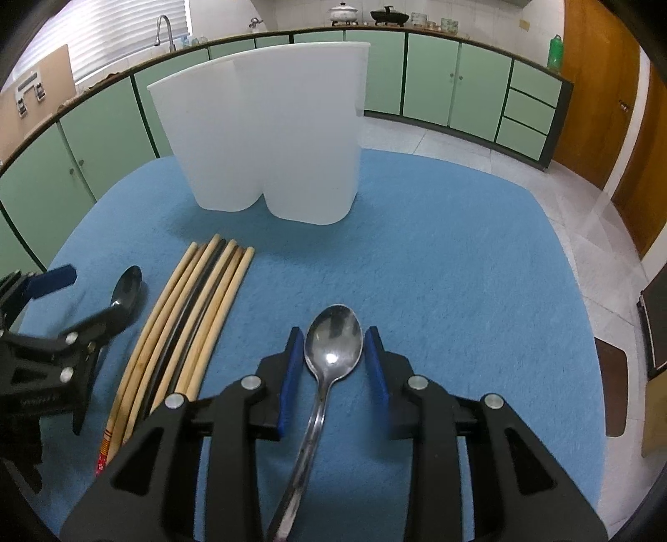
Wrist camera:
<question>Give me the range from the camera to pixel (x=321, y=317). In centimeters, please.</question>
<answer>12.9</answer>
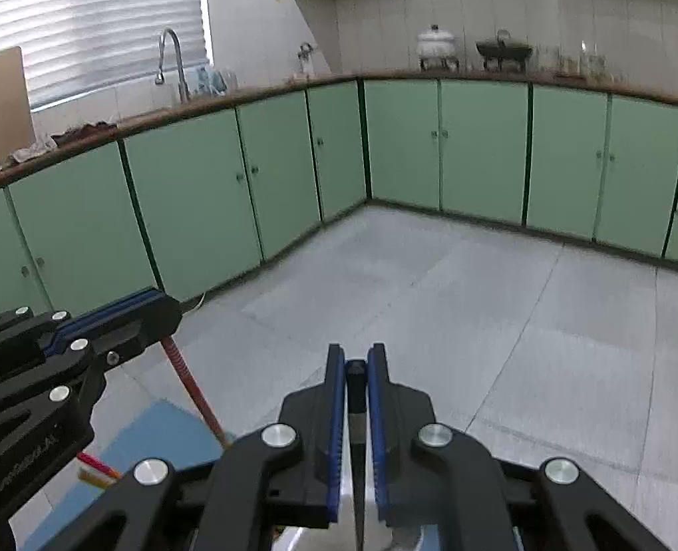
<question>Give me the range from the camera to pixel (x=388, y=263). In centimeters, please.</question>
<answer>177.3</answer>
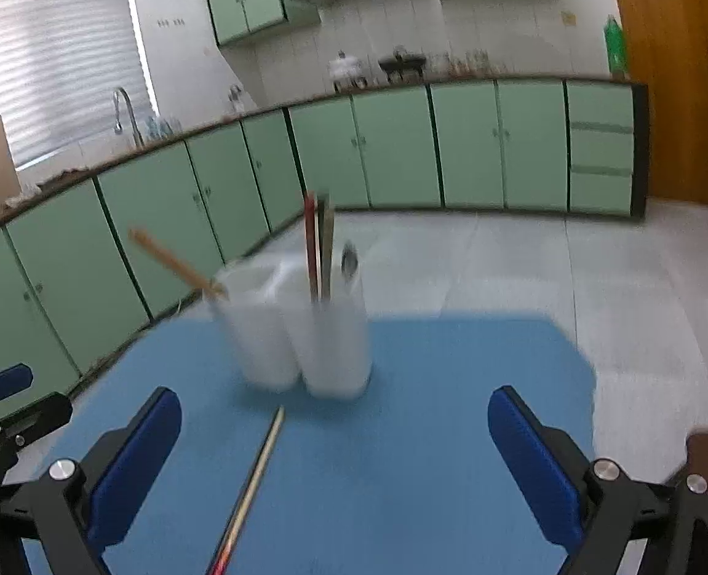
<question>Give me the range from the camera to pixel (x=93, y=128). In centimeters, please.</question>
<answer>155.4</answer>
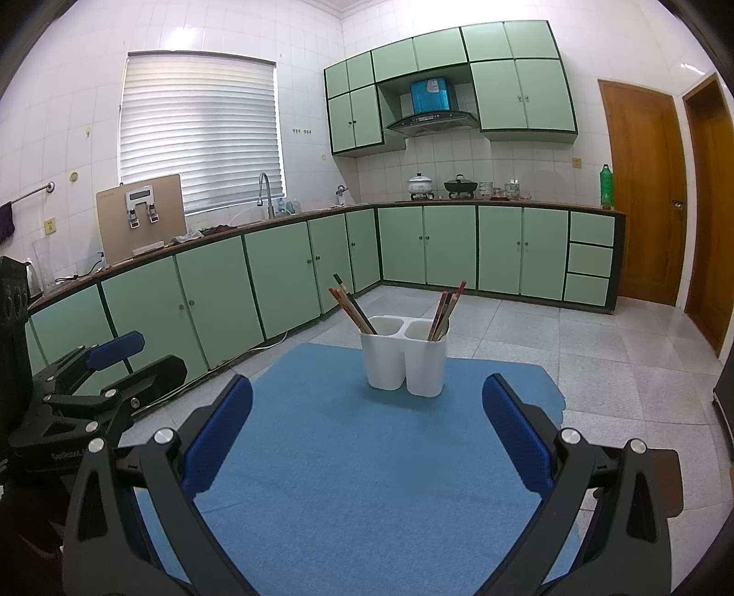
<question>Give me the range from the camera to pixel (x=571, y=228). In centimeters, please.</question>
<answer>155.2</answer>
